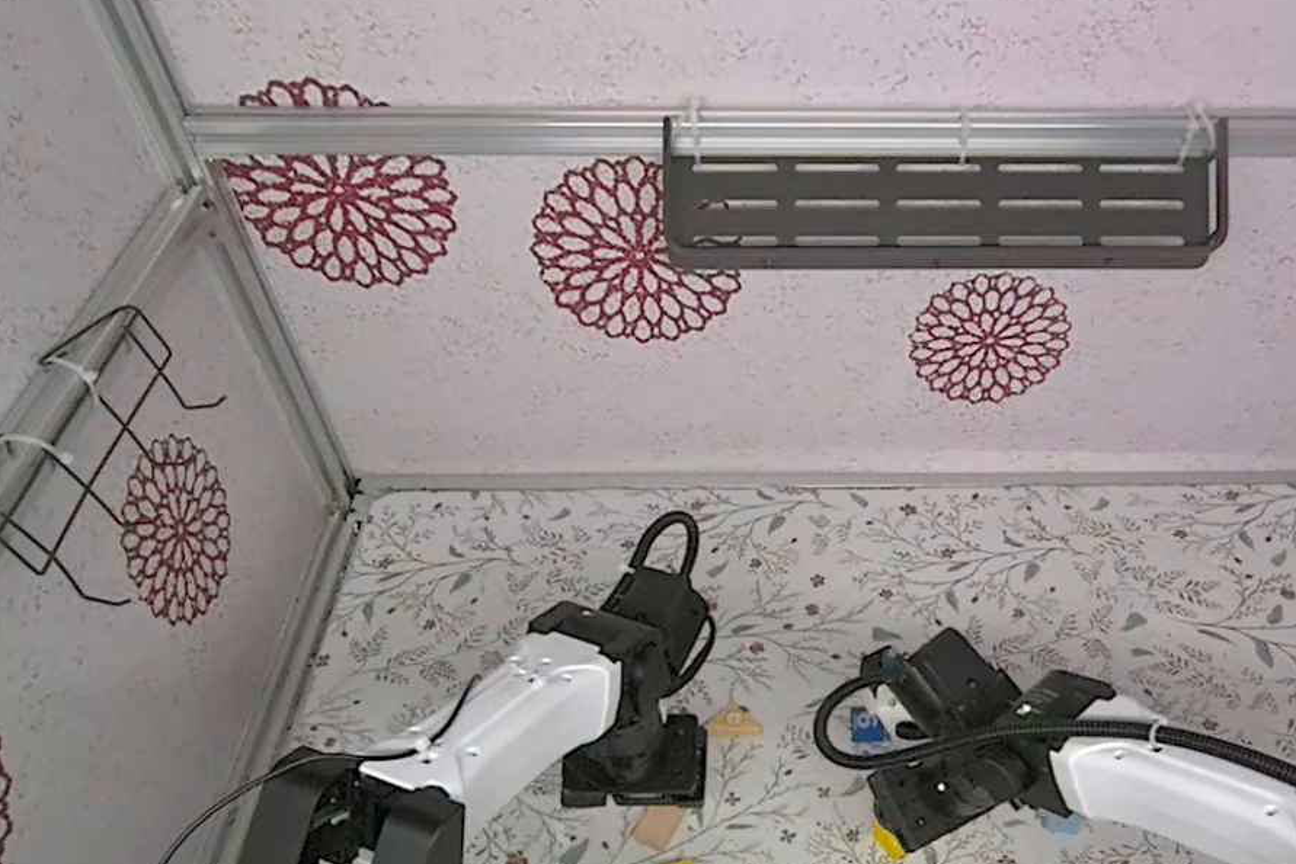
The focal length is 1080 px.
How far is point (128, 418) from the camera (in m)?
0.832
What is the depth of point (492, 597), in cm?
113.4
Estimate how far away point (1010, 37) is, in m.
0.905
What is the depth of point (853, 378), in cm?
118.8
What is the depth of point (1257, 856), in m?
0.541
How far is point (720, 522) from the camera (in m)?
1.205
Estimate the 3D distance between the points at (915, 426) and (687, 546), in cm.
44.3
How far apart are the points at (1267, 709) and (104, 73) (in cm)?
115.9
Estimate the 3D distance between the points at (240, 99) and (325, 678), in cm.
53.4
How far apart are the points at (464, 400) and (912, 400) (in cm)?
49.7
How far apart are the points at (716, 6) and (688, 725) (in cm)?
58.6
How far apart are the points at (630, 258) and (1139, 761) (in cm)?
72.4
